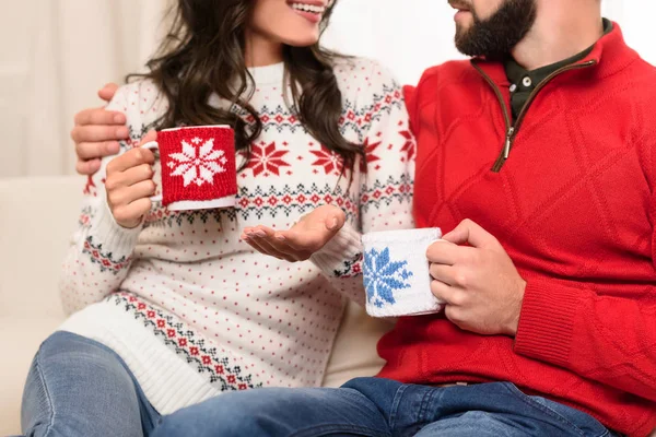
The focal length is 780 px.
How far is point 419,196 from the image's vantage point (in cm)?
132

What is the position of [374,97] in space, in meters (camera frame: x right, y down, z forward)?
(0.08, -0.22, 1.41)

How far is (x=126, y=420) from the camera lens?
3.56ft

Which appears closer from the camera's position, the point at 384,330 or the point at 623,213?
the point at 623,213

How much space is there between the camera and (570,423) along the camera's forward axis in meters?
1.05

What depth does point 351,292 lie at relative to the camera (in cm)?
132

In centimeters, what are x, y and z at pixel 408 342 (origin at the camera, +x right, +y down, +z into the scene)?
(13, 20, 128)

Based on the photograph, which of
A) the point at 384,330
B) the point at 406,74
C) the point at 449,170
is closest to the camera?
the point at 449,170

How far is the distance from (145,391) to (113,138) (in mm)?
464

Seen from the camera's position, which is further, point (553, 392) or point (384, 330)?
point (384, 330)

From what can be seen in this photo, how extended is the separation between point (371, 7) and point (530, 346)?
1.05 m

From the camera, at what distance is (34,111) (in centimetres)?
223

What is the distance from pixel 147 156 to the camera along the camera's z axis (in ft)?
4.00

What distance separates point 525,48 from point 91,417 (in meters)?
0.87

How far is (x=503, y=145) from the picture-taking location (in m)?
1.21

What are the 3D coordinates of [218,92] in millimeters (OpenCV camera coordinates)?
(-197, -226, 1403)

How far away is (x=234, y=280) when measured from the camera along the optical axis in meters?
1.32

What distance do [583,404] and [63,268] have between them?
2.90ft

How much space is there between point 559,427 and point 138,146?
2.44 ft

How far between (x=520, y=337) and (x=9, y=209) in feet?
3.95

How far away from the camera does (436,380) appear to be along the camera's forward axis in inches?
45.9

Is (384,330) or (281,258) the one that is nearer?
(281,258)

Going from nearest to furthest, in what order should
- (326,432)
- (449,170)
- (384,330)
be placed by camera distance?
(326,432), (449,170), (384,330)
